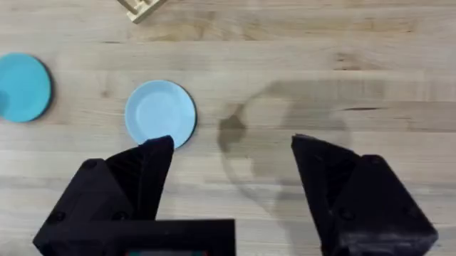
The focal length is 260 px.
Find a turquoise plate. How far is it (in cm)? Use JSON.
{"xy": [21, 87], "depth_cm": 43.4}
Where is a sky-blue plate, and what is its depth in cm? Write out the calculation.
Pixel: (160, 112)
Edge pixels: (125, 109), (196, 117)
Size in pixels = √((196 − 125)² + (117 − 109)²) = 71 px
Physical size ≈ 11.7 cm
Depth = focal length × physical size ÷ size in pixels = 260 × 11.7 ÷ 71 = 42.8 cm
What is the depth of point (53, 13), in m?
0.426
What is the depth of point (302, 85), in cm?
39.9
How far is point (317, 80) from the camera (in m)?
0.396
